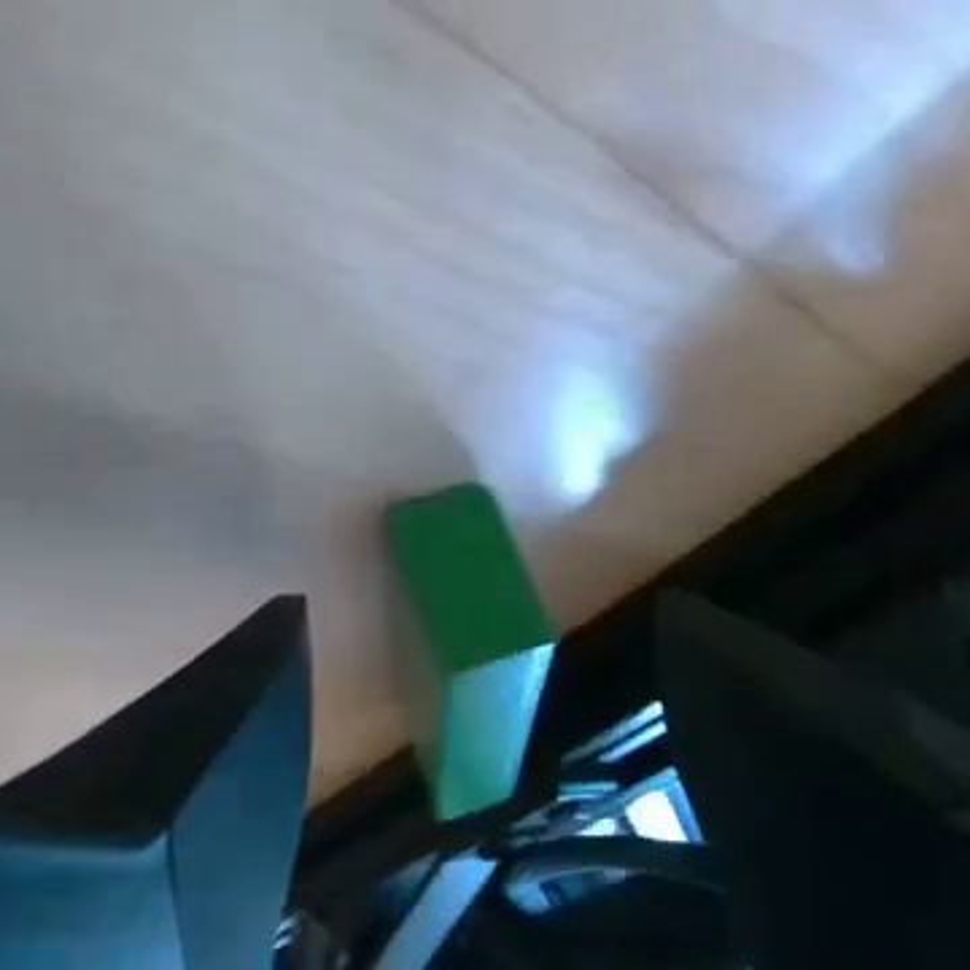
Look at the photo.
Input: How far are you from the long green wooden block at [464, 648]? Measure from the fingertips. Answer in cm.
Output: 0.6
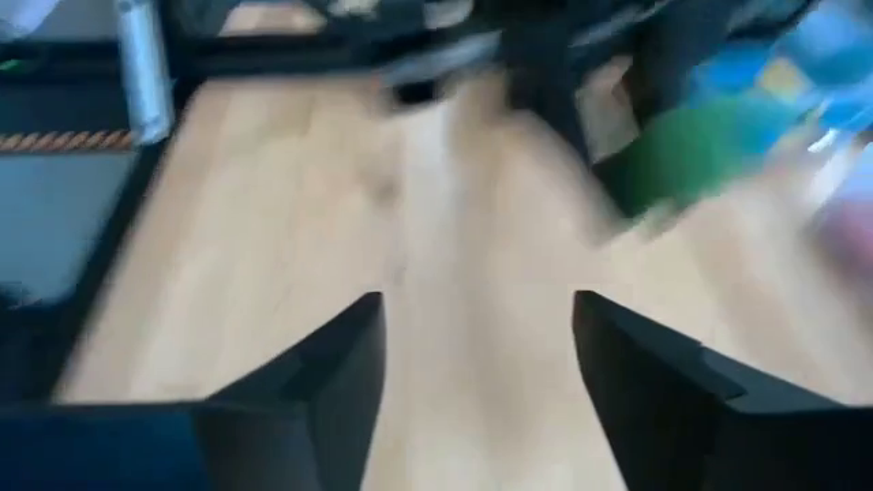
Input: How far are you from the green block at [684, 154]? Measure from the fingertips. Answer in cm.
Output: 8.8
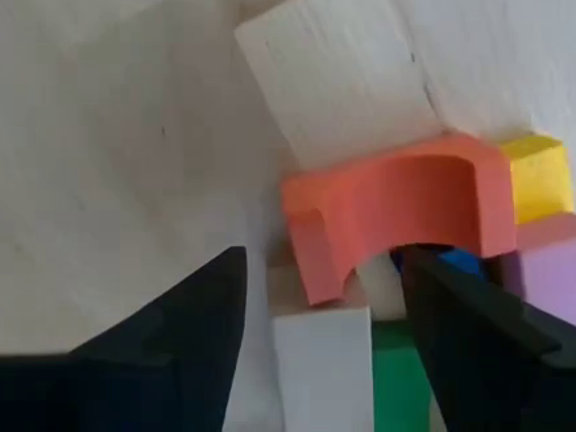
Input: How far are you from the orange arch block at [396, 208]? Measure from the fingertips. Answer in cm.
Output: 3.4
